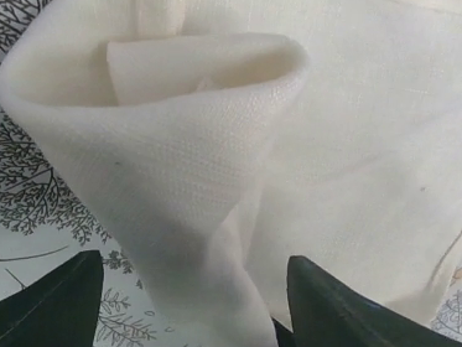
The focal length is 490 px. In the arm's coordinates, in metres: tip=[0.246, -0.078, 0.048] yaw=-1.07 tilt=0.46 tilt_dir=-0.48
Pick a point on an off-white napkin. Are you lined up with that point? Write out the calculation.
Off-white napkin: at (175, 84)
Going straight down, the gripper lands at: (190, 261)
Gap right in the picture ≈ 0.002 m
Gap up in the picture ≈ 0.050 m
Picture right, in the arm's axes = (cos(yaw), sin(yaw)) = (cos(-1.07), sin(-1.07)) = (0.480, -0.877)
Picture up, in the arm's axes = (-sin(yaw), cos(yaw)) = (0.877, 0.480)
Move = gap right × picture right + gap up × picture up = 0.002 × (0.480, -0.877) + 0.050 × (0.877, 0.480) = (0.045, 0.022) m
Target = tip + move = (0.246, -0.078) + (0.045, 0.022) = (0.291, -0.056) m
Length of the move = √(0.045² + 0.022²) = 0.050 m
Lined up (within 0.02 m)? 0.050 ≥ 0.02, so no
